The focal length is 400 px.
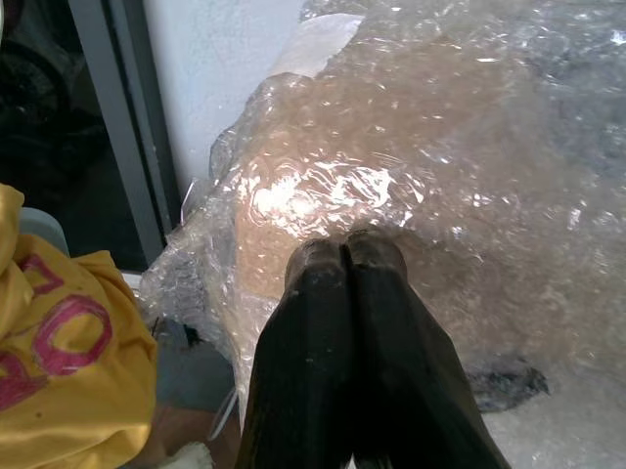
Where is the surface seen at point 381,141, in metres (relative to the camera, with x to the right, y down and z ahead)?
(0.016, -0.023, 0.099)

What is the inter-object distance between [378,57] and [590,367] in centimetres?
10.6

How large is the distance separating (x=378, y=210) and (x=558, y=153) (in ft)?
0.151

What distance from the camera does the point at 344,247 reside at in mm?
89

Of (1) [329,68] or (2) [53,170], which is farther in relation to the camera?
(2) [53,170]

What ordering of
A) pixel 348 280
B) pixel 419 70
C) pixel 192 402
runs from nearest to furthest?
1. pixel 348 280
2. pixel 419 70
3. pixel 192 402

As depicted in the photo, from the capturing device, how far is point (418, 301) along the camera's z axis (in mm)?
74

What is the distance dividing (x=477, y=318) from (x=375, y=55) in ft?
0.252

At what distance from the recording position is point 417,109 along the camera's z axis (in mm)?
99

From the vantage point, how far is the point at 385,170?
0.099m

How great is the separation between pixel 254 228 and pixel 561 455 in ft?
0.431

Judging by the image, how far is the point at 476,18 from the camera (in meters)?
0.103

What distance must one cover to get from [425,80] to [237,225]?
66 millimetres

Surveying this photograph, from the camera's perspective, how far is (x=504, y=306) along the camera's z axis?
0.106 metres

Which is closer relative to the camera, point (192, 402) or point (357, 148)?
point (357, 148)

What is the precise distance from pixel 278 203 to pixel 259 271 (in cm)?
2.5

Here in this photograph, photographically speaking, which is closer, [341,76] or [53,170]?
[341,76]

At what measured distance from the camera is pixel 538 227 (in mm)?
97

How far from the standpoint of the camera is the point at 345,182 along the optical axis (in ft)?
0.334

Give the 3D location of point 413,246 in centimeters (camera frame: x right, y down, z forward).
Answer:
(2.5, 0.3, 10.2)

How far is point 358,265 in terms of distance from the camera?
0.262 feet

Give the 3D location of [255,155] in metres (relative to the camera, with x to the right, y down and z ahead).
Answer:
(-0.017, -0.021, 0.110)

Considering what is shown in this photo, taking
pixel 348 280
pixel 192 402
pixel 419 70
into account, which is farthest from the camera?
pixel 192 402
